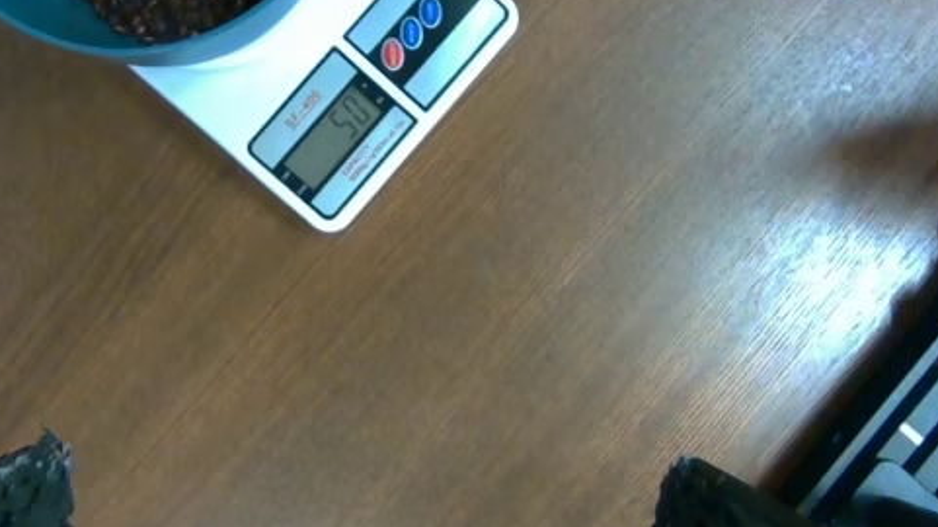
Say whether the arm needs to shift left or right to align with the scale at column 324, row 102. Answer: Left.
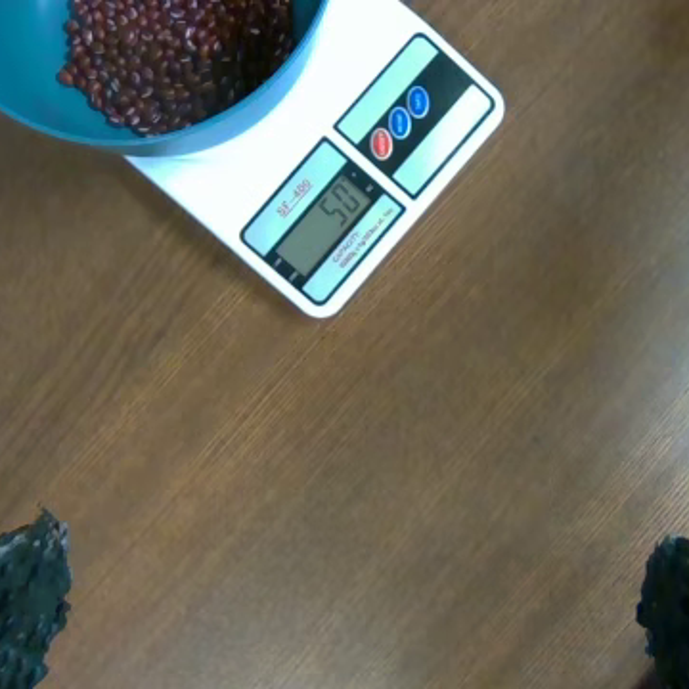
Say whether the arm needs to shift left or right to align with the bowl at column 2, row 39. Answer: Left.
